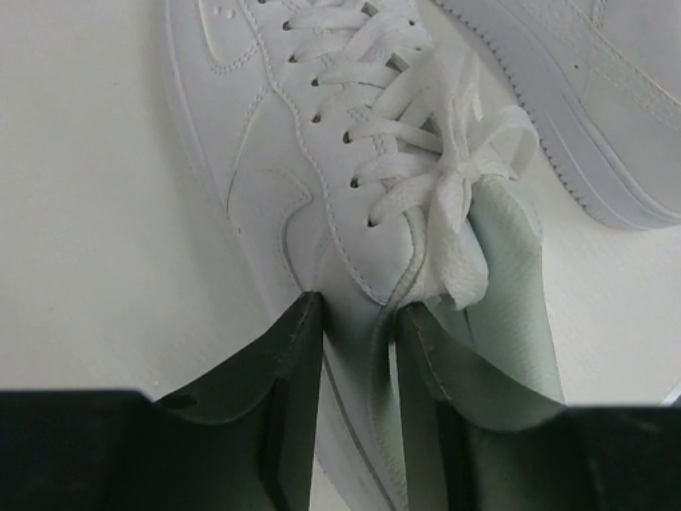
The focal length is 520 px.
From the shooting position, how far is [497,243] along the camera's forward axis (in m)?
0.132

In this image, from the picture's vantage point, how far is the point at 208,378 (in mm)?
87

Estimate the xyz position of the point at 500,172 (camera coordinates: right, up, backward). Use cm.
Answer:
(4.2, 2.2, -13.5)

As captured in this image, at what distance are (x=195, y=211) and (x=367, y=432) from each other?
12.5 cm

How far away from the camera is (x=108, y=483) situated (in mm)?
33

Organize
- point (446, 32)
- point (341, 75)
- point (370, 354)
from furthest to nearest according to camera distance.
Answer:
point (446, 32), point (341, 75), point (370, 354)

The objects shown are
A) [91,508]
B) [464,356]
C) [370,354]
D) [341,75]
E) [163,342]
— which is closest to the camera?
[91,508]

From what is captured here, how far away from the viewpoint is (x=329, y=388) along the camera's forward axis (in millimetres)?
146

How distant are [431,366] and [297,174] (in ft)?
0.263

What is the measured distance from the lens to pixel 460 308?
13.3cm

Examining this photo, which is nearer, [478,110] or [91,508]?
[91,508]

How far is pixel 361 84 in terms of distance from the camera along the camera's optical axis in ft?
0.513

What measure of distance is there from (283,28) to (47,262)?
130mm

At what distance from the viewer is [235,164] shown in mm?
169

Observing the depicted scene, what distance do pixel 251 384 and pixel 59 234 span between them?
0.164 metres

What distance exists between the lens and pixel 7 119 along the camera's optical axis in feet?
0.687

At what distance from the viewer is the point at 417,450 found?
8.7cm

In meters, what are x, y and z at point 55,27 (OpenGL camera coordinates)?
(-0.119, 0.095, -0.215)

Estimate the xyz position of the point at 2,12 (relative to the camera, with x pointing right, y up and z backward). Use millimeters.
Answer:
(-139, 100, -212)

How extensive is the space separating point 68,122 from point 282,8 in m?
0.104

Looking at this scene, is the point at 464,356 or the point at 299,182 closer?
the point at 464,356

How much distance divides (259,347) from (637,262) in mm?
224
